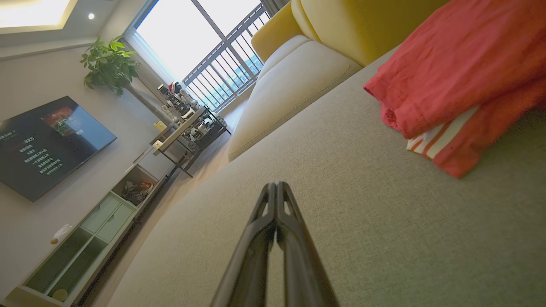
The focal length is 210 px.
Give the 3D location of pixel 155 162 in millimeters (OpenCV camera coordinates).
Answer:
(-1553, -111, 2747)

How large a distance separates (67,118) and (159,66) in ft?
6.177

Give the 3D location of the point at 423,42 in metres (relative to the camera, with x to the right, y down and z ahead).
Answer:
(0.152, -0.129, 0.206)

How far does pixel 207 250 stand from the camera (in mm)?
314

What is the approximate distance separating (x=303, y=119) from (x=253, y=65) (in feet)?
12.589

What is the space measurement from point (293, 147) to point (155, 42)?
4.524m

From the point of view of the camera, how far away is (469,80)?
0.479ft

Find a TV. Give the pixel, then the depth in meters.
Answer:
[47, 145], 2.119 meters

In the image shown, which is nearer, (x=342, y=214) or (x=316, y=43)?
(x=342, y=214)

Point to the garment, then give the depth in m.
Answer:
[460,72], 0.157 m

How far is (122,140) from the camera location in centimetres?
289.2

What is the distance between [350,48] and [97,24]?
426.4 centimetres

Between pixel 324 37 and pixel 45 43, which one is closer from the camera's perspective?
pixel 324 37

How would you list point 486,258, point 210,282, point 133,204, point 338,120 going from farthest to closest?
point 133,204 > point 338,120 > point 210,282 > point 486,258

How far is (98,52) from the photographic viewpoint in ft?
9.675

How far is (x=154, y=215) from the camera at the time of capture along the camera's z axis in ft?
7.496

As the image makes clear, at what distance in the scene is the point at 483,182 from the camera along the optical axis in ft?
0.484

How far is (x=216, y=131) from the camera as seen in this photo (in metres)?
3.078

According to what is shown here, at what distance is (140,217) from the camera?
8.247 feet
